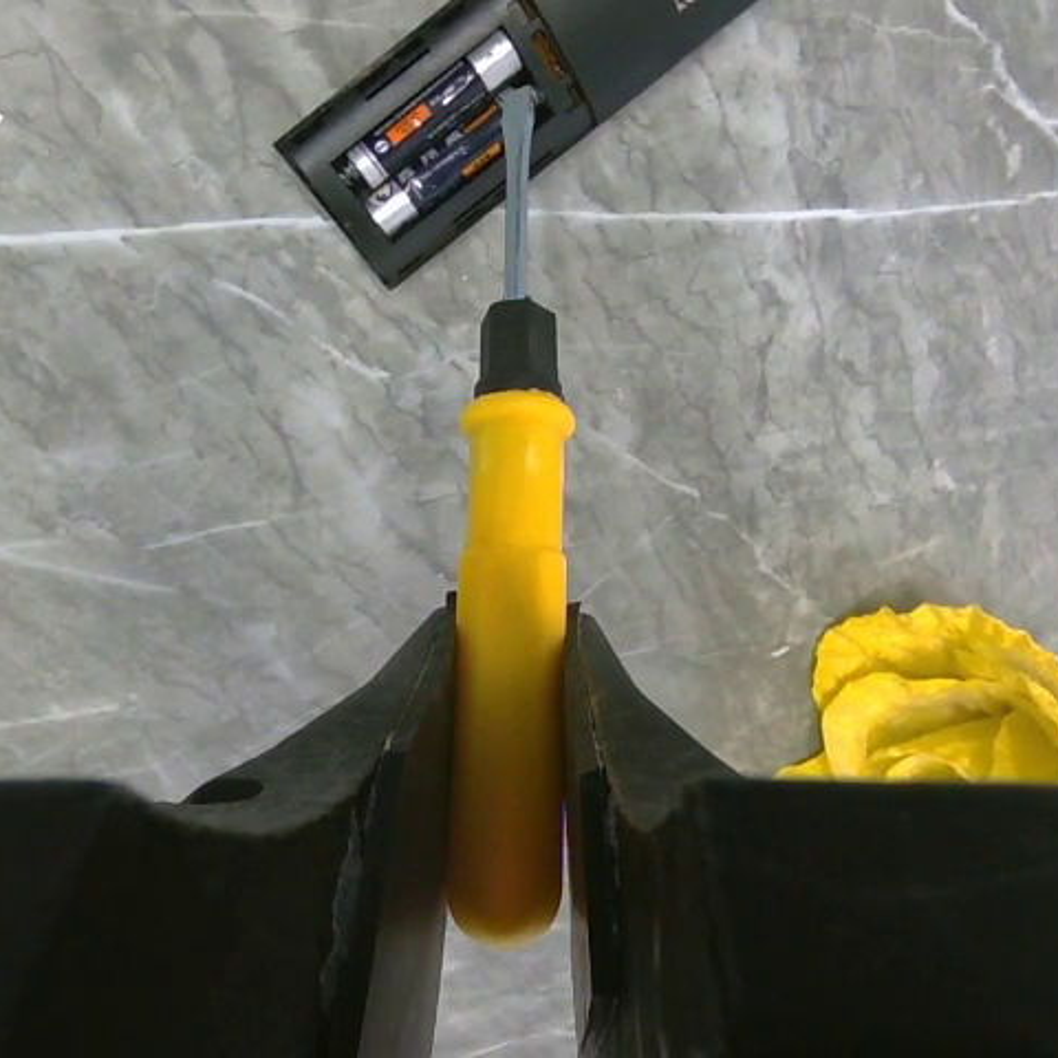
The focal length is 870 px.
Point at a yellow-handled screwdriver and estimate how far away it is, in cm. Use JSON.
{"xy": [512, 594], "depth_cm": 12.3}
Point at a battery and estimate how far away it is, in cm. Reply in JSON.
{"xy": [488, 67], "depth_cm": 18.4}
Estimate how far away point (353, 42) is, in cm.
18.4
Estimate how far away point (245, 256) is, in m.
0.197
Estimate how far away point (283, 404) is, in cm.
21.6
